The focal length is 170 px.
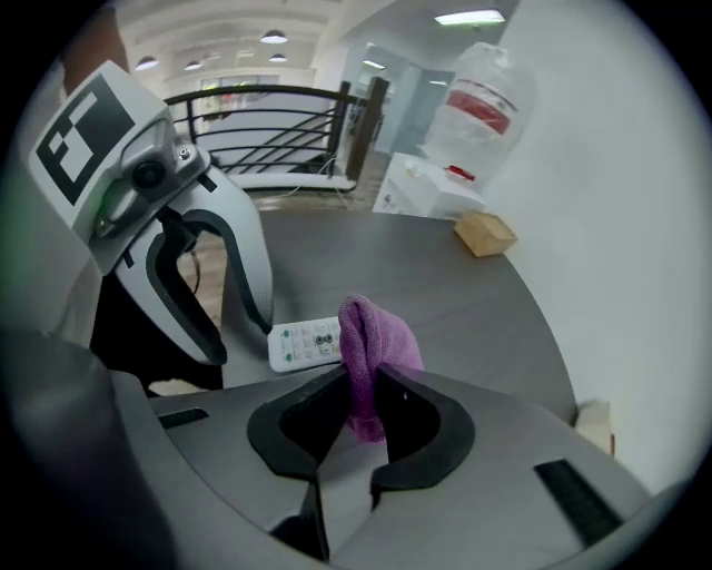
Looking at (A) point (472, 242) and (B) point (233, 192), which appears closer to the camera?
(B) point (233, 192)

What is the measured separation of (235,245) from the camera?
85 mm

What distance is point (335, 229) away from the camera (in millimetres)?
307

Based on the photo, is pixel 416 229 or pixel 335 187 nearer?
pixel 416 229

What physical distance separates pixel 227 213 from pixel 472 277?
43.5 cm

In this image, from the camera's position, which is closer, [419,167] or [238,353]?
[238,353]

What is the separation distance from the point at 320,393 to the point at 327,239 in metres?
0.254

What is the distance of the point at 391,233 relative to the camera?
0.351 metres

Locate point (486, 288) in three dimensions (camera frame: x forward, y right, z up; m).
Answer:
(0.349, 0.296, -0.015)

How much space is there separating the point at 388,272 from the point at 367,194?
1.942 metres

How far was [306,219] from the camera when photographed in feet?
0.981

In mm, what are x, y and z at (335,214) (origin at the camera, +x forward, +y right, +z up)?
(333, -57, 142)

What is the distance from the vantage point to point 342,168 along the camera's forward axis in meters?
1.722

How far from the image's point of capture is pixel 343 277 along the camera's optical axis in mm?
251

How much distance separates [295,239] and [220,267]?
3.455ft

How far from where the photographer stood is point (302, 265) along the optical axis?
0.241 meters

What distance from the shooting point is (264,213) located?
277 mm

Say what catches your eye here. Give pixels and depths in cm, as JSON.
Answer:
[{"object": "cloth", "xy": [373, 333], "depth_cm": 10.7}, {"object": "remote", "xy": [305, 343], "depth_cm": 17.5}]
